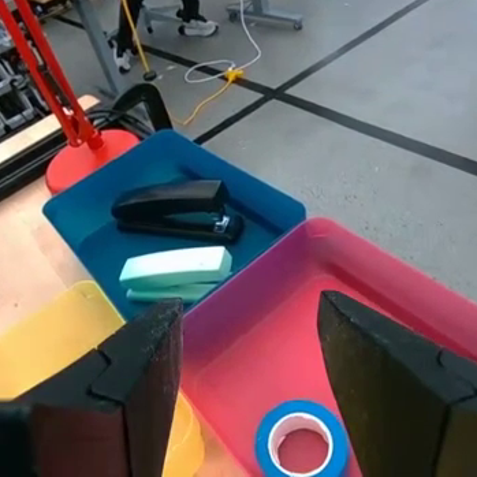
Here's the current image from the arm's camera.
[request] Is the pink bin seen at column 252, row 345 over to the left of my hand? Format: JSON
[reply] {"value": false}
[request] In the camera view, which way is the pink bin seen at column 252, row 345 from the black stapler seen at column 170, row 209: left or right? Format: JSON
[reply] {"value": "right"}
[request] Vertically in the frame, which direction is the black stapler from the blue tape roll: down or up? Format: JSON
[reply] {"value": "up"}
[request] Hey, can you tell me whether the blue tape roll is to the left of the gripper? Format: JSON
[reply] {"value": false}
